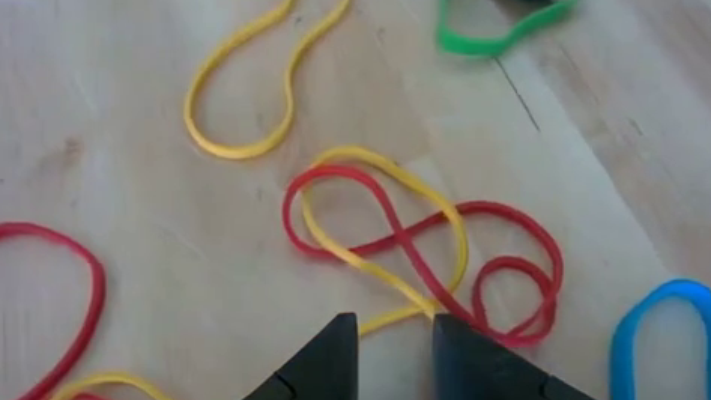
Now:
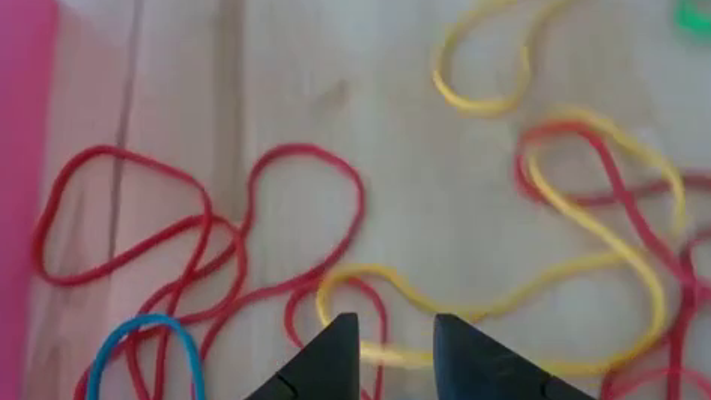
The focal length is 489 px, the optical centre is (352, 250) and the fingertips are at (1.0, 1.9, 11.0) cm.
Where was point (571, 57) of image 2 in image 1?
[338, 88]
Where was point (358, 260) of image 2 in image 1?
[95, 367]
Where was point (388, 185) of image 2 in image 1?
[133, 263]
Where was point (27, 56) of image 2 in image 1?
out of view
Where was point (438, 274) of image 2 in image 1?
[199, 365]
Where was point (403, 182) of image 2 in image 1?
[152, 256]
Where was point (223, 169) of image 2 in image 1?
out of view
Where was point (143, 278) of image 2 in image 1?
out of view
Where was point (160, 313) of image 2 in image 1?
out of view
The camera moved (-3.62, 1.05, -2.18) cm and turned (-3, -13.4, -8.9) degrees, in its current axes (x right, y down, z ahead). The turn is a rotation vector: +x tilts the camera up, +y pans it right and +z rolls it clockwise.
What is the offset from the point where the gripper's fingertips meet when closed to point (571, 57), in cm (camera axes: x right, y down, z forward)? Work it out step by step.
Match in image 1: (338, 88)
Lens distortion: small
Corrected for the turn = (338, 88) rotated by (3, 13.4, 8.9) degrees = (483, 63)
Disparity in x = 483 - 571 = -88 px
Pixels from centre = 483 - 352 = 131 px
Depth = (focal length · move right - pixels from centre · move ahead) / disparity = (489 · (-3.62) - 131 · (-2.18)) / (-88) = (-1770.18 - (-285.58)) / (-88) = -1484.6 / (-88) = 16.9 cm
Right of the camera = (x - centre x) · depth / focal length = (571 - 352) · 16.9 / 489 = 7.6 cm
Down from the camera = (y - centre y) · depth / focal length = (57 - 250) · 16.9 / 489 = -6.7 cm
From the fingertips = (right, down, depth) - fingertips = (7.6, -6.7, 16.9) - (1.0, 1.9, 11.0) = (6.6, -8.6, 5.9) cm
Between the fingers? no
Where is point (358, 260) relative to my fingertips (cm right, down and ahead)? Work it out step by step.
Match in image 1: (95, 367)
Lens distortion: small
Corrected for the turn = (95, 367) rotated by (3, 13.4, 8.9) degrees = (217, 302)
Disparity in x = 217 - 358 = -141 px
Pixels from centre = 217 - 352 = -135 px
Depth = (focal length · move right - pixels from centre · move ahead) / disparity = (489 · (-3.62) - (-135) · (-2.18)) / (-141) = (-1770.18 - 294.3) / (-141) = -2064.48 / (-141) = 14.6 cm
Right of the camera = (x - centre x) · depth / focal length = (358 - 352) · 14.6 / 489 = 0.2 cm
Down from the camera = (y - centre y) · depth / focal length = (260 - 250) · 14.6 / 489 = 0.3 cm
From the fingertips = (right, down, depth) - fingertips = (0.2, 0.3, 14.6) - (1.0, 1.9, 11.0) = (-0.8, -1.6, 3.6) cm
Between the fingers? no
